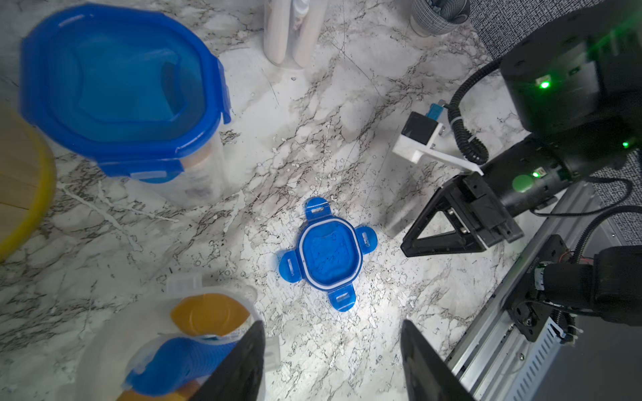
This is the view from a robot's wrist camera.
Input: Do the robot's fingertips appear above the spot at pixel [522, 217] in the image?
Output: no
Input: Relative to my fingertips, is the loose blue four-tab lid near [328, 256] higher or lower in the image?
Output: higher
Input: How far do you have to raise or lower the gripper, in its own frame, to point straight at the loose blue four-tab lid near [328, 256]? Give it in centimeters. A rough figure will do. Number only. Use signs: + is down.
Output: 9
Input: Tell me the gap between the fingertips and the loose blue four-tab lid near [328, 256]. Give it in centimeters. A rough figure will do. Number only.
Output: 18
